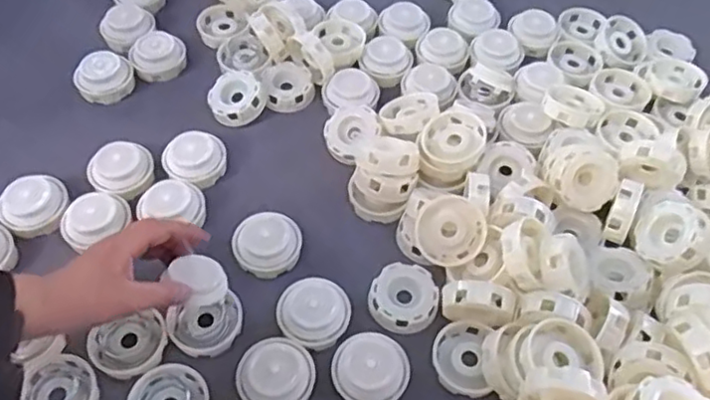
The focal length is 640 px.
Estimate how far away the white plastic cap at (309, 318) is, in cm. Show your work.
Opposite edges: (275, 313), (351, 313)
True size: about 6.4 cm
Apparent size = 351 - 275 = 76 px
Depth = focal length * true size / apparent size = 640 * 6.4 / 76 = 53.9 cm
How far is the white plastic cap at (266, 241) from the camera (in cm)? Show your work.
Opposite edges: (231, 244), (302, 244)
True size: about 6.4 cm
Apparent size = 302 - 231 = 71 px
Depth = focal length * true size / apparent size = 640 * 6.4 / 71 = 57.7 cm
